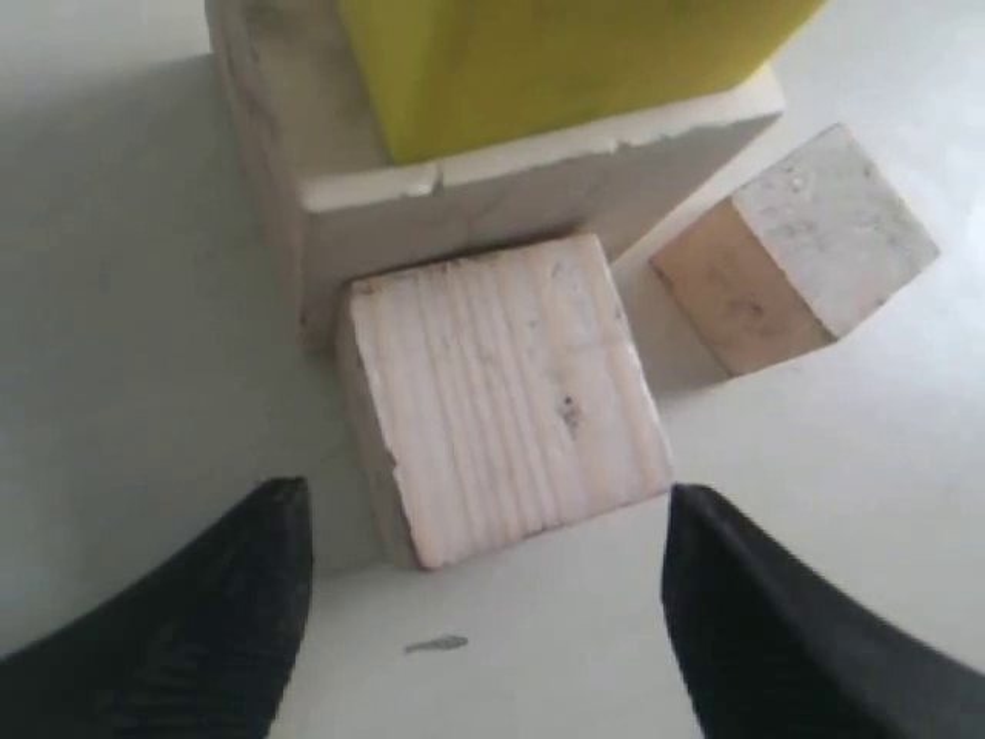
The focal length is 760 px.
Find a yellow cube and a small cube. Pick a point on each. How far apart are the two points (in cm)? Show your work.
Yellow cube: at (464, 76), depth ~ 9.0 cm
Small cube: at (504, 411), depth ~ 13.0 cm
Gap in the image plane ~ 4.4 cm
Depth gap = 13.0 - 9.0 = 4.0 cm
Total distance = sqrt(gap in the image plane**2 + depth gap**2) = sqrt(4.4**2 + 4.0**2) = 5.9 cm
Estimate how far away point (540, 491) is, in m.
0.129
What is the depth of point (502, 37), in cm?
8.5
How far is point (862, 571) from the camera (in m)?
0.195
